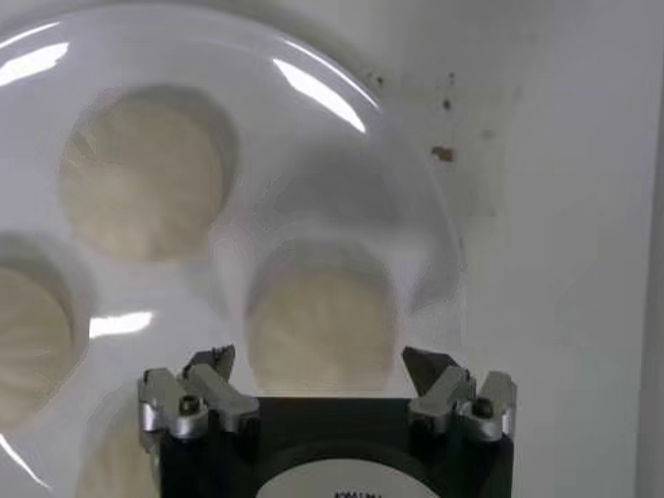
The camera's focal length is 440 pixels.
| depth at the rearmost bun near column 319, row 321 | 10.2 inches. |
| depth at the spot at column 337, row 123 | 9.8 inches. |
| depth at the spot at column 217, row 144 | 9.4 inches. |
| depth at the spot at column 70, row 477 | 9.1 inches. |
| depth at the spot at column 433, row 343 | 10.7 inches. |
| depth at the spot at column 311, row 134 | 9.8 inches. |
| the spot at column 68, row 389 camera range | 9.1 inches. |
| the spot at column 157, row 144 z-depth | 9.1 inches. |
